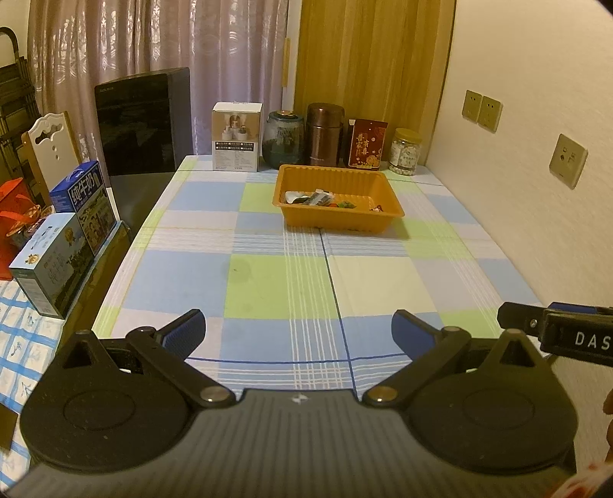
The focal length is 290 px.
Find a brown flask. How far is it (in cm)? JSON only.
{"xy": [325, 133], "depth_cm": 78.8}
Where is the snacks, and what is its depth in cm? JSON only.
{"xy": [325, 200], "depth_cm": 61.8}
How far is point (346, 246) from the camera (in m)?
0.57
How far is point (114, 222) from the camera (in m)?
0.99
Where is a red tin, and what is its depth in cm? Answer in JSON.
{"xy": [366, 144], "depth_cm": 82.1}
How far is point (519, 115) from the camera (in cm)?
49.0
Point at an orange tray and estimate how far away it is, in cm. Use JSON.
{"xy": [337, 222], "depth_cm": 59.4}
